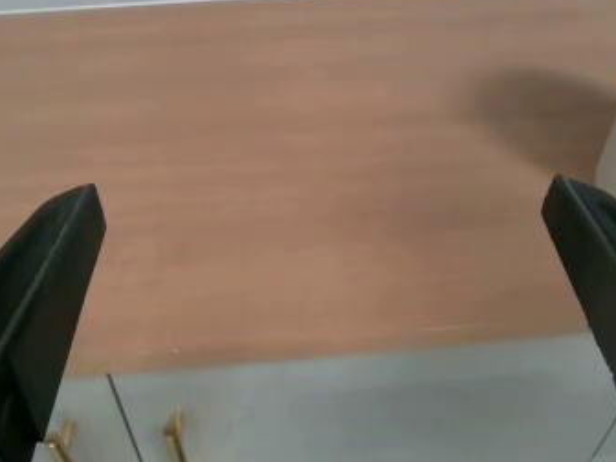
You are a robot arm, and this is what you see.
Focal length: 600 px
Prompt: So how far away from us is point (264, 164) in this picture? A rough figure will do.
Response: 50 cm

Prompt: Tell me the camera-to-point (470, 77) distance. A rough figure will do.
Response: 62 cm

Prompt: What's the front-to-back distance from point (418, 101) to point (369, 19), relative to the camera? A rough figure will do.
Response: 16 cm

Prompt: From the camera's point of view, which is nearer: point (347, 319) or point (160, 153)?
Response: point (347, 319)

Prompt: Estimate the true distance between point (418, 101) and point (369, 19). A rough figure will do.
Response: 21 cm

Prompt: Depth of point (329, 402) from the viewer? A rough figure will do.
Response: 41 cm

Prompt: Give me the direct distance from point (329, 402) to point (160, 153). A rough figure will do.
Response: 25 cm

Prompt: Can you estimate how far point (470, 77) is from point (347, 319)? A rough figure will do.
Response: 35 cm

